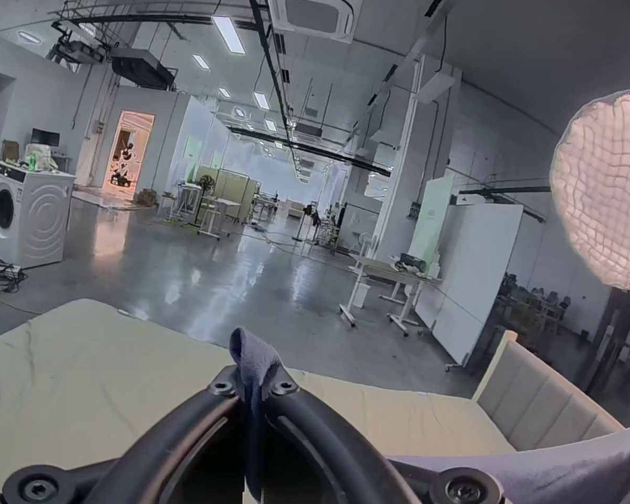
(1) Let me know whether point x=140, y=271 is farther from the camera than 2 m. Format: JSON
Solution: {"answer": true}
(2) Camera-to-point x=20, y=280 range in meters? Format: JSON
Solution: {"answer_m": 1.52}
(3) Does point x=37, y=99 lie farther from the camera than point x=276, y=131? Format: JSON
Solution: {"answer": false}
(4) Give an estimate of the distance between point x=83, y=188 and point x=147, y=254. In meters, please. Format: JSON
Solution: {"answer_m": 4.56}
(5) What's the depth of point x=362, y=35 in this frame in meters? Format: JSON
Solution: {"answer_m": 5.53}
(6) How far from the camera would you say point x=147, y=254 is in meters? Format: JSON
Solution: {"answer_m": 3.39}
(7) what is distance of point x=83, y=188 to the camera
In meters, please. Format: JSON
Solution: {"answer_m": 5.77}
